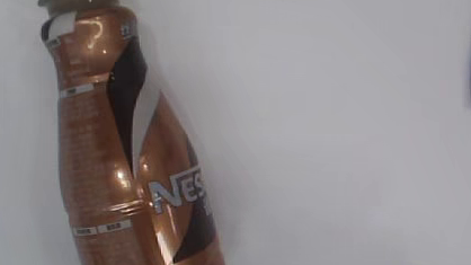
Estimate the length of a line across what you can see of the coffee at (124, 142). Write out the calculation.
Physical size ≈ 5.0 cm
Endpoints: (59, 160), (183, 128)
Size in the image = √((183 - 59)² + (160 - 128)²) = 128 px
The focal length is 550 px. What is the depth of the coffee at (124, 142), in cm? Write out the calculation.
Depth = focal length × physical size / size in the image = 550 × 5.0 / 128 = 21.5 cm
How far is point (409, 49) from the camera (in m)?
0.281
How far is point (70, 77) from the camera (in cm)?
21.1
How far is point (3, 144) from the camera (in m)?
0.250
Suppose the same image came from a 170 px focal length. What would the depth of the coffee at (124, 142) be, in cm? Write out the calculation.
Depth = focal length × physical size / size in the image = 170 × 5.0 / 128 = 6.6 cm
